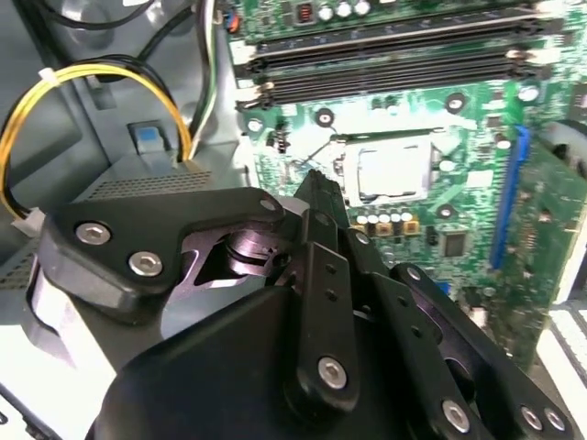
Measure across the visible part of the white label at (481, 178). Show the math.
True size: about 1.5 cm
Edge pixels: (468, 178), (492, 178)
Size in the image = 492 - 468 = 24 px
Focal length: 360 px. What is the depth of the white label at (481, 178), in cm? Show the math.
Distance from the camera = focal length * true size / size in the image = 360 * 1.5 / 24 = 22.5 cm
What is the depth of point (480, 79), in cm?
19.6
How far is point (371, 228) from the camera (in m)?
0.262
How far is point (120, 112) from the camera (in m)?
0.241
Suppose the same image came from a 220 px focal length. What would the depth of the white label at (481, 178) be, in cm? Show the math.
Distance from the camera = focal length * true size / size in the image = 220 * 1.5 / 24 = 13.8 cm
